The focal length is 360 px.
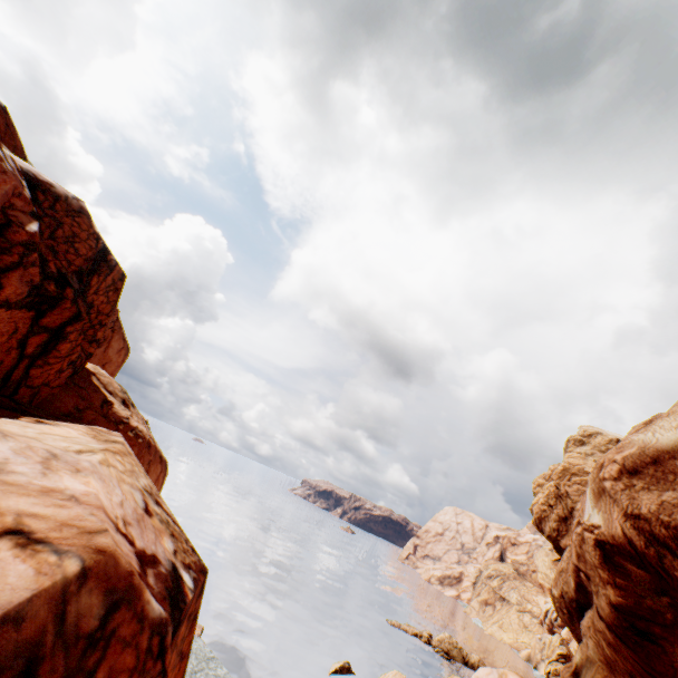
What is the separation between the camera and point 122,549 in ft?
19.0

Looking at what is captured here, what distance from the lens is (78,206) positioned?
49.4ft

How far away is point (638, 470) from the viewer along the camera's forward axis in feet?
46.9

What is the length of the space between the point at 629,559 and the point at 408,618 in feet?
235

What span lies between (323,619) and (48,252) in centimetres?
5803

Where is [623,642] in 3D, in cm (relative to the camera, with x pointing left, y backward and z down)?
(-1122, -1414, 1196)

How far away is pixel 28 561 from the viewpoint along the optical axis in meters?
4.61

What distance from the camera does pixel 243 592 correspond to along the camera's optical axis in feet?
158

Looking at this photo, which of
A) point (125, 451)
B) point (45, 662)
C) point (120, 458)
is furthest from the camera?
point (125, 451)

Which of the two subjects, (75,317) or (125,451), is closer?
(125,451)

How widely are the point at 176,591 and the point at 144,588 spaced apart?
53.3 inches

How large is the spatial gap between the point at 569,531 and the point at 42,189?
206 ft

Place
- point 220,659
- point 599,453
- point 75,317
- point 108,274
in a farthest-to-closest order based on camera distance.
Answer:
point 599,453 > point 220,659 > point 108,274 > point 75,317

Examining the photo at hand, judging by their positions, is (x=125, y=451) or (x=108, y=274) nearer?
(x=125, y=451)

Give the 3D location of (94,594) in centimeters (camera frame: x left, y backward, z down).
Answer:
(334, -492, 349)

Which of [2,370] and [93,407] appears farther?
[93,407]

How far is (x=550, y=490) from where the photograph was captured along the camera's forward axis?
52462 mm

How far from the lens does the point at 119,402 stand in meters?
22.2

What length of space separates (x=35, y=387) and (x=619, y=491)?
23795 millimetres

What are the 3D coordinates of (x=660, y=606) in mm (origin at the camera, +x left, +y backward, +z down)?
(-11657, -12987, 9673)

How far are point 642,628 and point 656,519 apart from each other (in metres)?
4.24

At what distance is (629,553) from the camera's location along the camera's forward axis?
45.4 ft

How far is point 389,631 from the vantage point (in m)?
57.6
